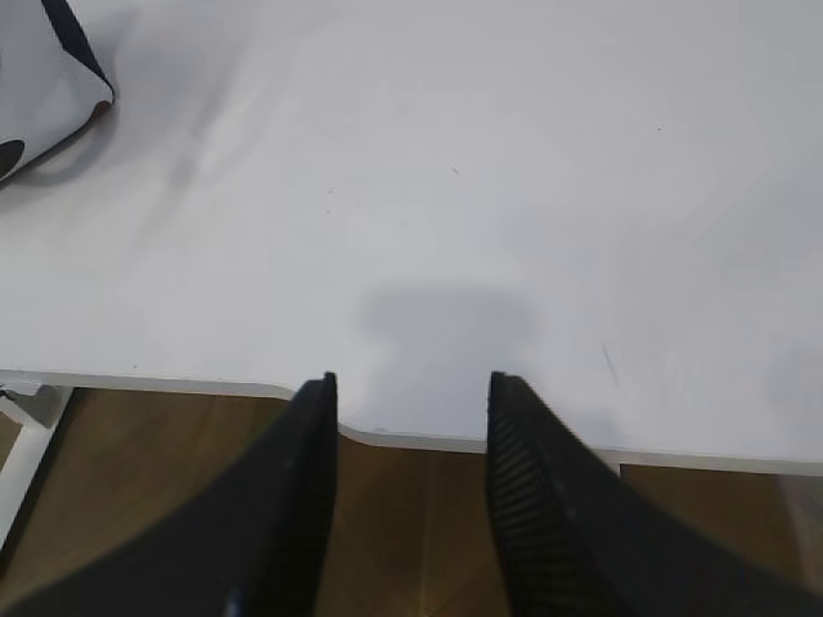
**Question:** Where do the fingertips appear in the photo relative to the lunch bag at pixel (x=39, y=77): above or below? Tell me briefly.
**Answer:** The fingertips appear below the lunch bag at pixel (x=39, y=77) in the photo.

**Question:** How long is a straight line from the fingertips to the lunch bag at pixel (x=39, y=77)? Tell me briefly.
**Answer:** roughly 449 millimeters

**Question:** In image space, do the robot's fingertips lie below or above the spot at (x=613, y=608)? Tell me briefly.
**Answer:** In the image, the robot's fingertips are above the spot at (x=613, y=608).

